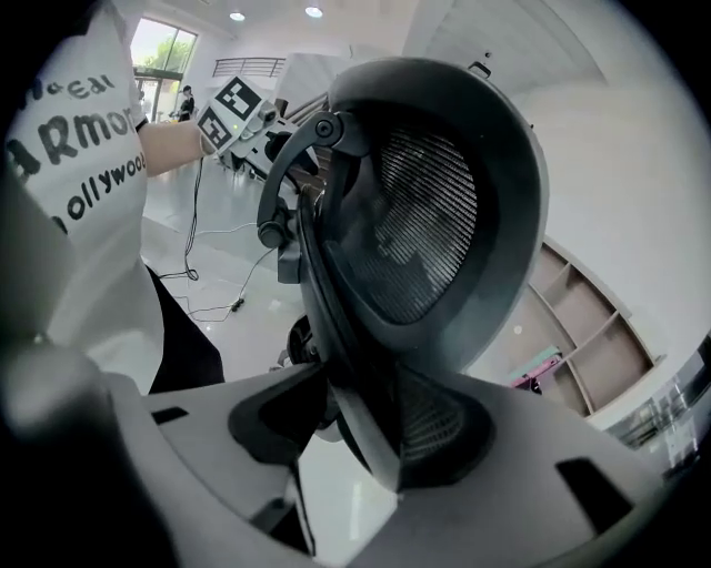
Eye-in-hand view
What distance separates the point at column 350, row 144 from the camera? 0.201 metres
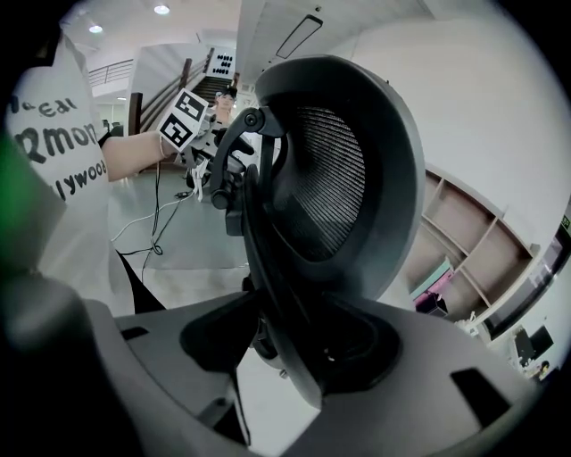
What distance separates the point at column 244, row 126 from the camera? 0.229 metres
